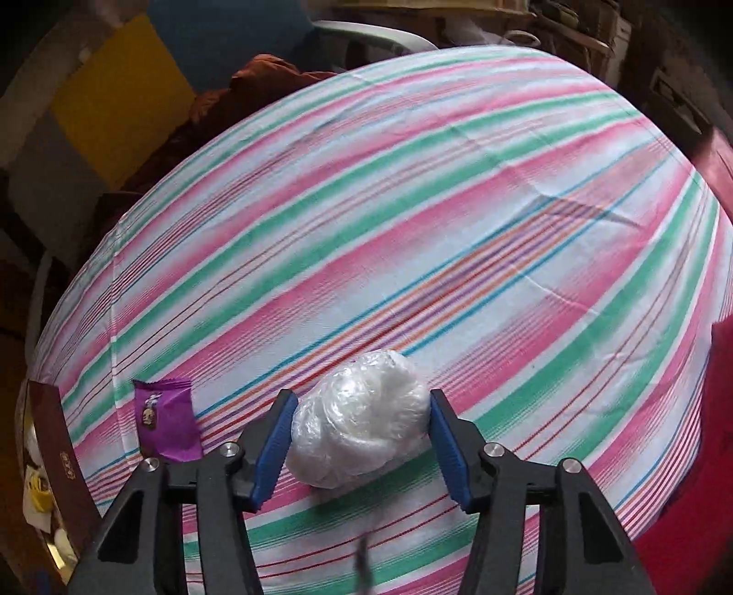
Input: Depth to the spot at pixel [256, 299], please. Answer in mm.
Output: 166mm
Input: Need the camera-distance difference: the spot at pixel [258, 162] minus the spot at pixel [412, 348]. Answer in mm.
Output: 74mm
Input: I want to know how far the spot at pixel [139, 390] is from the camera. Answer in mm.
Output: 134mm
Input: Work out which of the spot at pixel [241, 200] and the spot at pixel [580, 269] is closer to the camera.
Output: the spot at pixel [580, 269]
